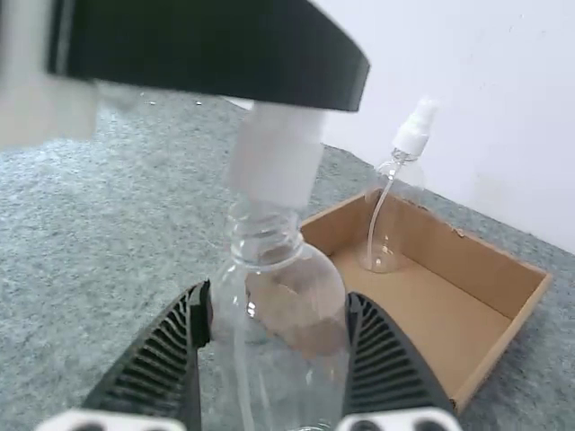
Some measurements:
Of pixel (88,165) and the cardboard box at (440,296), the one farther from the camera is pixel (88,165).
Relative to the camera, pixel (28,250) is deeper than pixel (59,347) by 2.2 inches.
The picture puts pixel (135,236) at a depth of 12.6 inches.
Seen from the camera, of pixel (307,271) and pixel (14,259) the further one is pixel (14,259).
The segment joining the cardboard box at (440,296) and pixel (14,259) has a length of 12.3 inches.
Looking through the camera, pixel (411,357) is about 3.5 inches away.
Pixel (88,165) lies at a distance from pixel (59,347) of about 7.9 inches.
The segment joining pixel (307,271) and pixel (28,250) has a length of 10.7 inches.
